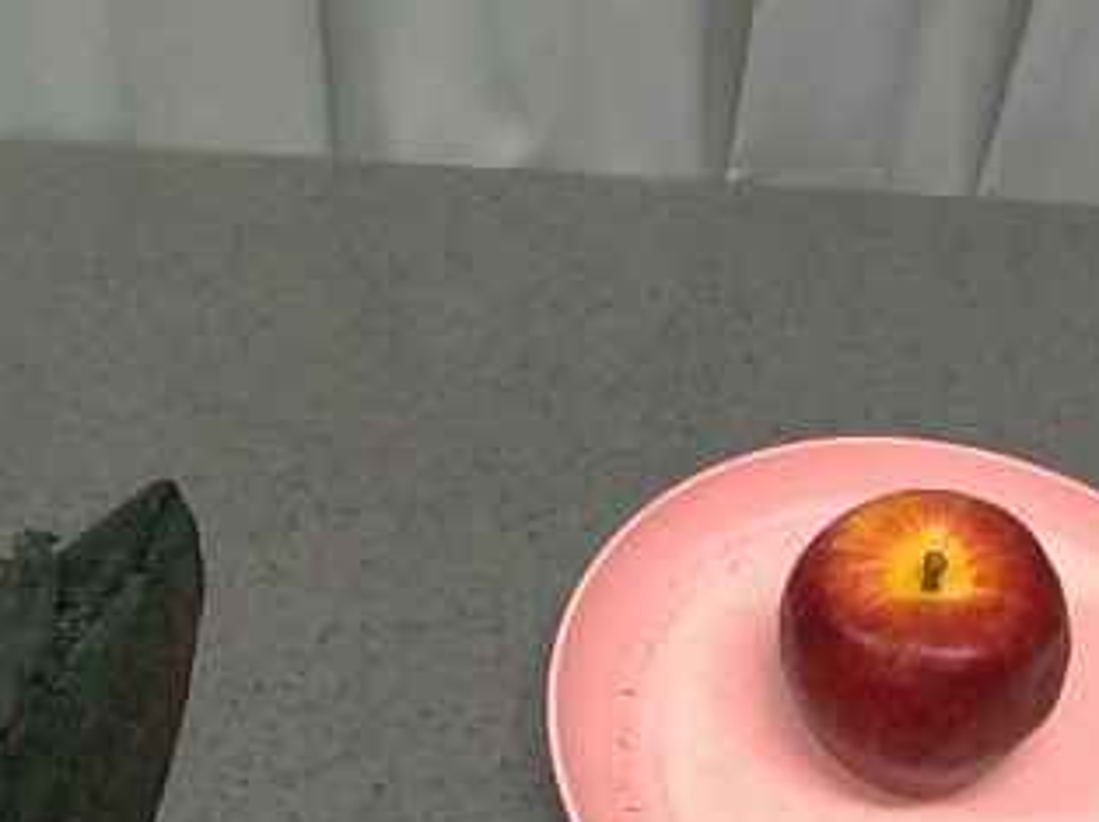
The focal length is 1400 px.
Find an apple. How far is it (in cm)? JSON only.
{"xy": [929, 634], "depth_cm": 36.6}
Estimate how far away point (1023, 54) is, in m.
0.654
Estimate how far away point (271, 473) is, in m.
0.513
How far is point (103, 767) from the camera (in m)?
0.083
